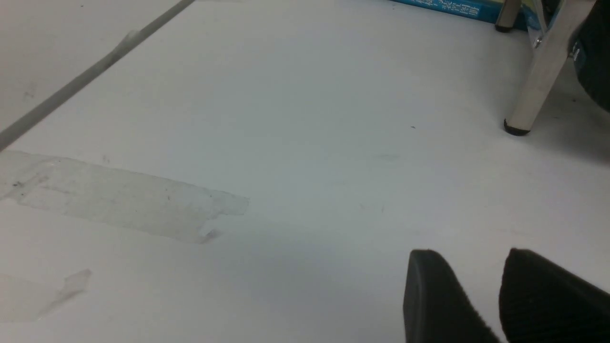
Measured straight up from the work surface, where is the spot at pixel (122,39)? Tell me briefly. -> It's 0.0 inches up.
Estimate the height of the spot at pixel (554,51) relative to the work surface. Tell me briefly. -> It's 2.9 inches up.
